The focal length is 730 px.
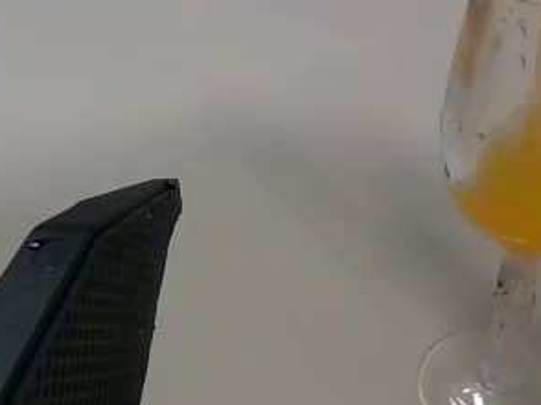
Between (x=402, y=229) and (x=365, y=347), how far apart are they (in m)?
0.09

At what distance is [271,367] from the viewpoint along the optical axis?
1.041 feet

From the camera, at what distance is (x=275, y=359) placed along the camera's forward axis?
0.32 m

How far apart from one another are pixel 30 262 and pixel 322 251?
0.30 metres

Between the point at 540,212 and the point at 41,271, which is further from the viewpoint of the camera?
the point at 540,212

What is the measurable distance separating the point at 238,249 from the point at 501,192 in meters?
0.18

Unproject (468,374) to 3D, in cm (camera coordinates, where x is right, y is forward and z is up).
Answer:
(8.3, 30.6, -7.2)

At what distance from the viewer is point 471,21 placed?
213 mm

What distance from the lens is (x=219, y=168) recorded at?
444 mm

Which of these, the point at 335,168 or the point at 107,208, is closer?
the point at 107,208

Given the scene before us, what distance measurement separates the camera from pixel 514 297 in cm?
26.9

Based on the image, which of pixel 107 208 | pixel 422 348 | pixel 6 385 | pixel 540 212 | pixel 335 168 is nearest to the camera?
pixel 6 385

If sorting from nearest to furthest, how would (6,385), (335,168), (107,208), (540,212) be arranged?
(6,385) < (107,208) < (540,212) < (335,168)

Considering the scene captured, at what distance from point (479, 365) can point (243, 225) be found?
14.8cm

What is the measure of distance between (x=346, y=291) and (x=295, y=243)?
4.5cm

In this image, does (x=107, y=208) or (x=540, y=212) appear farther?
(x=540, y=212)

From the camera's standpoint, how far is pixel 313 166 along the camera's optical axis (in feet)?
1.45

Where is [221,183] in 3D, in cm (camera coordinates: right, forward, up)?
(-2.8, 43.3, 1.2)

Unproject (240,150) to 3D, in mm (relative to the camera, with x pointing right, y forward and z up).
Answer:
(-18, 462, 33)

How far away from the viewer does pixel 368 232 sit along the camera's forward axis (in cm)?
38.8

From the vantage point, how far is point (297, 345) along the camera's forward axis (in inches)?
12.88

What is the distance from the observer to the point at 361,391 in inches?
11.95
